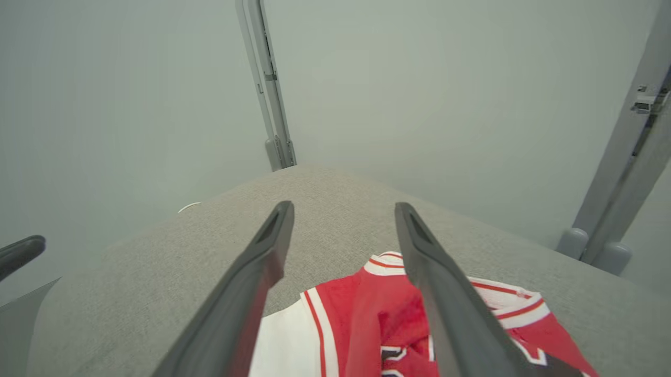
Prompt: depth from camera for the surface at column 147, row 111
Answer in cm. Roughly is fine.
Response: It's about 73 centimeters away.

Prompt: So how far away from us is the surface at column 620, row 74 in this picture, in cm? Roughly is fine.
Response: About 36 centimeters.

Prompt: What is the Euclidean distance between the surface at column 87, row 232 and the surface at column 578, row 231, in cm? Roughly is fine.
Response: roughly 120 centimeters

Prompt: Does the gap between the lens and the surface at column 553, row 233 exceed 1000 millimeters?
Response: nope

